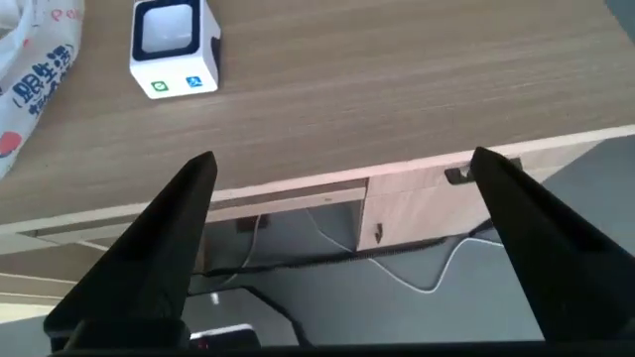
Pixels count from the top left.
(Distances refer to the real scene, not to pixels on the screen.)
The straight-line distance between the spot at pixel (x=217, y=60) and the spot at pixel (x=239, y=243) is 0.712 m.
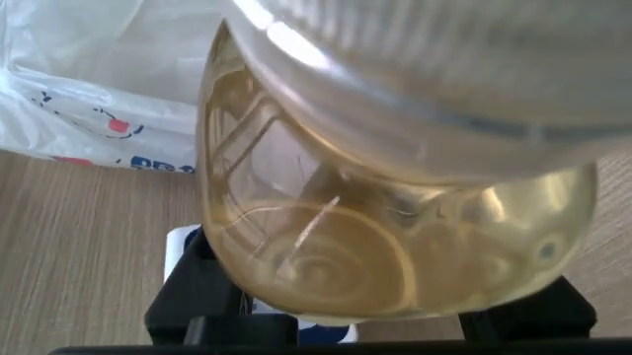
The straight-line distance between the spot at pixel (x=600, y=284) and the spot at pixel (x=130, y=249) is 0.349 m.
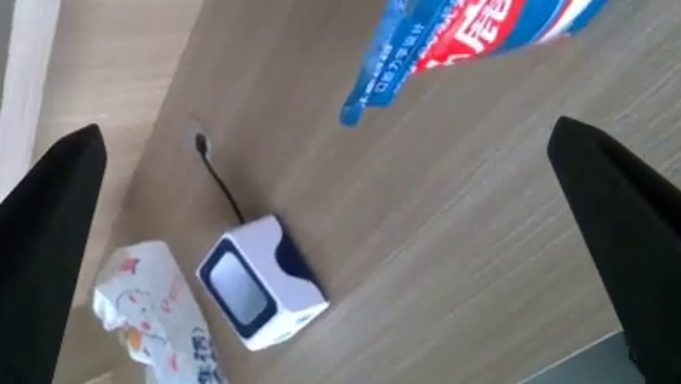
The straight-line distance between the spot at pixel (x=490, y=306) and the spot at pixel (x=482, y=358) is 0.044 m.
